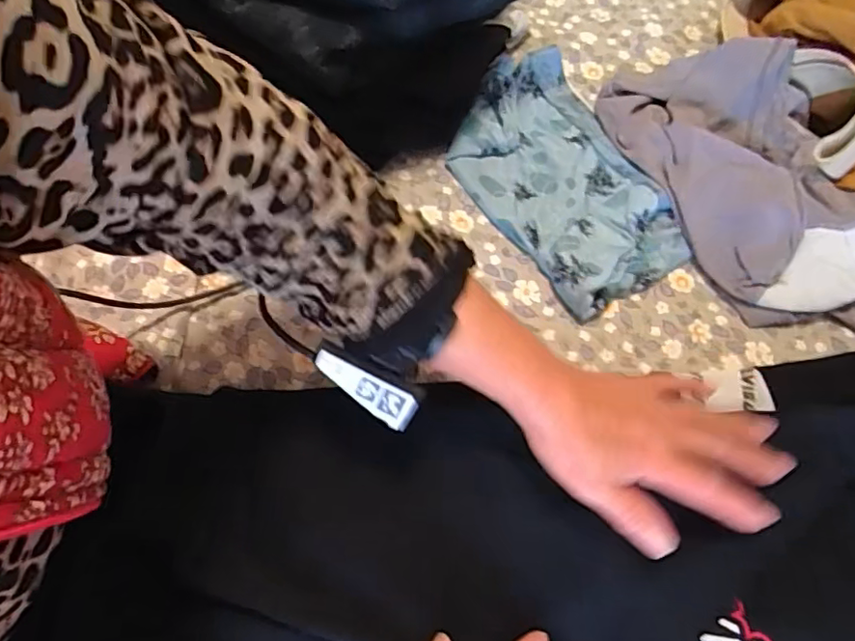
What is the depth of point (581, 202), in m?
0.486
